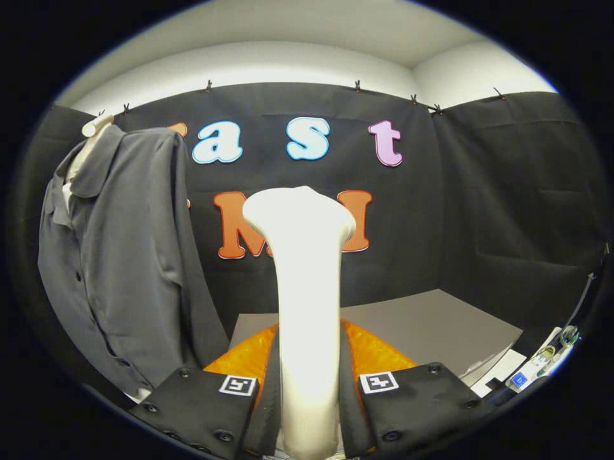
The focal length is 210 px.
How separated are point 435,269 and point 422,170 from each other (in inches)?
27.04

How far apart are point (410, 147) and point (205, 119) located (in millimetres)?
1127

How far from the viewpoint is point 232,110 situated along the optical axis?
84.9 cm

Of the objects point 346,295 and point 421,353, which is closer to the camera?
point 421,353

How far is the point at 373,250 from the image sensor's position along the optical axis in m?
1.031

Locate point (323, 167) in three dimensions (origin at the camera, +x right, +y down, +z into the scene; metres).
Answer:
(0.079, -0.338, 0.949)

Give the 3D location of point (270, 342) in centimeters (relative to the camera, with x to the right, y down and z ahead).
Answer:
(-2.2, 7.6, 10.6)

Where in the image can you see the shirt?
(119, 269)

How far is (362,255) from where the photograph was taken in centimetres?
102.1

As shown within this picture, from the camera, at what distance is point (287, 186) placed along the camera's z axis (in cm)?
92.6

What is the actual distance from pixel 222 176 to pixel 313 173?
0.416 metres

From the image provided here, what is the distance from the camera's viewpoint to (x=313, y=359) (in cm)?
8.8

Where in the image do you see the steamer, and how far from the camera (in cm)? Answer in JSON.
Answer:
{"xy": [305, 306], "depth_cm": 11.2}

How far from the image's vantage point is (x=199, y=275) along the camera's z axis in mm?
263

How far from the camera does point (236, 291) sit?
90.7 cm

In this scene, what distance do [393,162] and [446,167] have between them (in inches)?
15.72

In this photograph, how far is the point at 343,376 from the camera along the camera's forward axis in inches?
2.77
